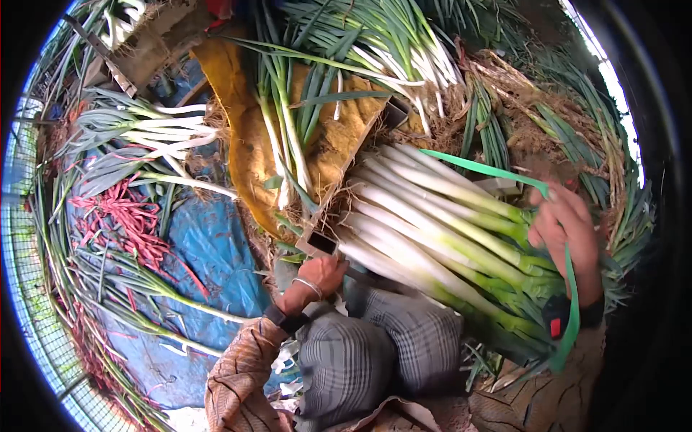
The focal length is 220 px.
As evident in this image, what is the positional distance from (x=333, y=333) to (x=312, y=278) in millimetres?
138

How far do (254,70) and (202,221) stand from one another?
0.526 m

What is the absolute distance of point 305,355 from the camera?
8.99 inches

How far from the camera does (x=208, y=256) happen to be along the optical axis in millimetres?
559

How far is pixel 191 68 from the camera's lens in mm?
569

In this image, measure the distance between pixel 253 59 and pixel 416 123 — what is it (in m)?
0.635

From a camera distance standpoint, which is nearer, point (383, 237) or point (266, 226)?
point (383, 237)

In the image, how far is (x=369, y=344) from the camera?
0.206 m

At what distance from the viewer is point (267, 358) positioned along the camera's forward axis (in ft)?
0.858

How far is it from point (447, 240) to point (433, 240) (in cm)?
2.2

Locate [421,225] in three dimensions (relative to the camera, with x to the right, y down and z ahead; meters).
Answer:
(0.121, 0.023, 0.320)

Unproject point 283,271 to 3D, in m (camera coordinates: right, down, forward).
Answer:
(-0.161, 0.168, 0.579)

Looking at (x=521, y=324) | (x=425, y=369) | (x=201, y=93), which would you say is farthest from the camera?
(x=201, y=93)

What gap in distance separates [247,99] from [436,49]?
664 millimetres

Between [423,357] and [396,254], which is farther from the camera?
[396,254]

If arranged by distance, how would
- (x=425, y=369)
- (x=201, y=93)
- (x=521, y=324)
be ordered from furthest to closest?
(x=201, y=93), (x=521, y=324), (x=425, y=369)

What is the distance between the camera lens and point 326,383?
0.641 feet

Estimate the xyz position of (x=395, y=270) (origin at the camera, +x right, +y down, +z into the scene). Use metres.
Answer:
(0.090, 0.100, 0.354)

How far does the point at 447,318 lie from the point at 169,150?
0.779 meters

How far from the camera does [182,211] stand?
0.547 m

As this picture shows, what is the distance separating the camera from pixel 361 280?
1.479 ft

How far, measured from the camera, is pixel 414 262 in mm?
336

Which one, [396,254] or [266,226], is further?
[266,226]
